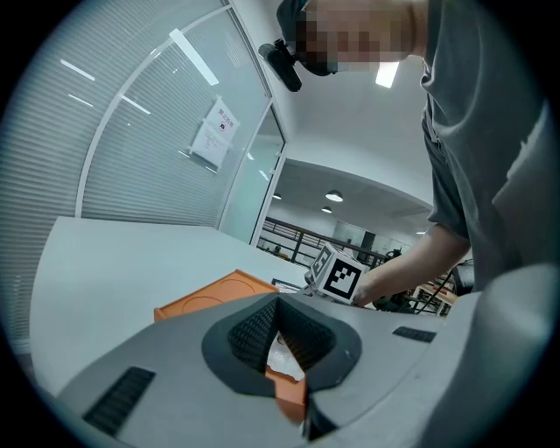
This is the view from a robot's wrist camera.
1. Find the depth of the point at [329, 169]. (in centimeters) Roughly is fine.
216 centimetres.
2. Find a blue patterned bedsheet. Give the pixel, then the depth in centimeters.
Not in the image.
3. What's the as-the-crow-flies distance from the point at [262, 185] to the box @ [211, 297] in centimeters? Roughly is fine.
190 centimetres.
